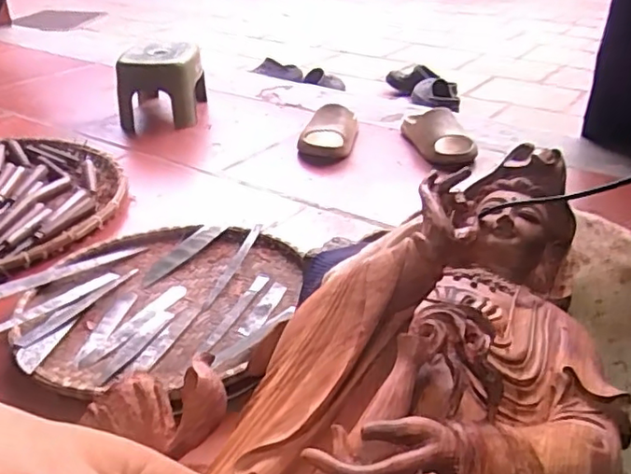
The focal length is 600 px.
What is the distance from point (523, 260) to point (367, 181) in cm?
72.8

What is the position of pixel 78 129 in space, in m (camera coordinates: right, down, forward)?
(-0.497, -0.228, 1.270)

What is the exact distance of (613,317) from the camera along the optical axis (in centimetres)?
38.8

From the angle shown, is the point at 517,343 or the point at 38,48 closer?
the point at 517,343

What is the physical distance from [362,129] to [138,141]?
0.459 metres

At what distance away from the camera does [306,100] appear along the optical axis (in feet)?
4.762

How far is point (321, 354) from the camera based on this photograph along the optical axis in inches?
9.32

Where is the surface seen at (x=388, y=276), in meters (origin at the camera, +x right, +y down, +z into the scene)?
(0.031, 0.016, 0.250)

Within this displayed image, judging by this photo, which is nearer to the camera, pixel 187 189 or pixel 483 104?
pixel 187 189

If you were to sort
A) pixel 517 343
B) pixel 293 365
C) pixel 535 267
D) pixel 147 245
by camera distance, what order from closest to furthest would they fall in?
pixel 293 365
pixel 517 343
pixel 535 267
pixel 147 245

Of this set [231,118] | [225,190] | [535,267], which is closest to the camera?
[535,267]

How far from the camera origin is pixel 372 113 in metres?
1.370

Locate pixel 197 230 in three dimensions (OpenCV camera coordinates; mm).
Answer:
(-164, -11, 844)

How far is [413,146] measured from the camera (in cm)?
117.2

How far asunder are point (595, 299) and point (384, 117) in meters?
0.999

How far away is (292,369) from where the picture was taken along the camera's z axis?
23.9cm

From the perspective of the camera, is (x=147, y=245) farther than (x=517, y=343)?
Yes

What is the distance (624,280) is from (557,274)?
0.225 feet

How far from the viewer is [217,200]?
1.016m

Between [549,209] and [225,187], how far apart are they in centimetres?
73.2

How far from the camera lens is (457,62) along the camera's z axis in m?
2.205

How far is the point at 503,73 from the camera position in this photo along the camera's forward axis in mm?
2030

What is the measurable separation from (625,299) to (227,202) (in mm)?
717
